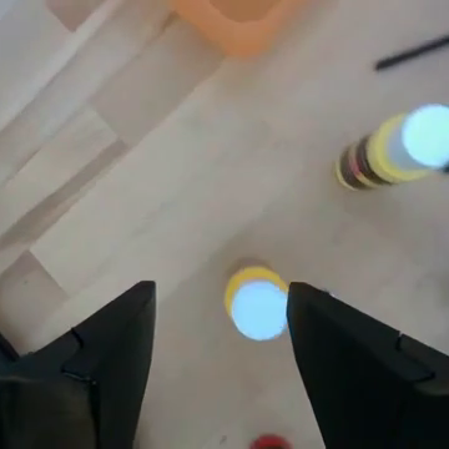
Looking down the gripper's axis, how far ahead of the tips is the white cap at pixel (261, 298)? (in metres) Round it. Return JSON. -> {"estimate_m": 0.07}
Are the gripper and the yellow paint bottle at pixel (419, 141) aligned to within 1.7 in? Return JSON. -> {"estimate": false}
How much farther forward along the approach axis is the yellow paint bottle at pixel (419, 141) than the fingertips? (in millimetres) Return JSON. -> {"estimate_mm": 81}
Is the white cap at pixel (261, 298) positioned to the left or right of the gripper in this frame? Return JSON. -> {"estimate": "right"}
